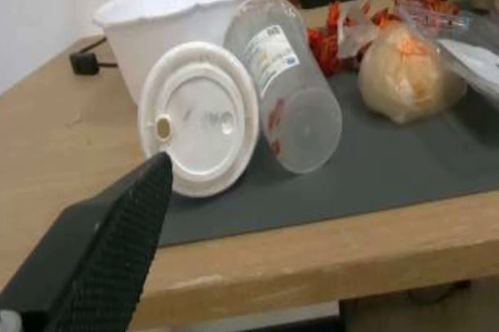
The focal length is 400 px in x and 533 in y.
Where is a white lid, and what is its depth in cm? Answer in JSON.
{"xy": [199, 117], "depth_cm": 29.1}
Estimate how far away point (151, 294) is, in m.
0.246
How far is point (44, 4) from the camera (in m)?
0.843
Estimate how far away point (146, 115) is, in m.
0.287
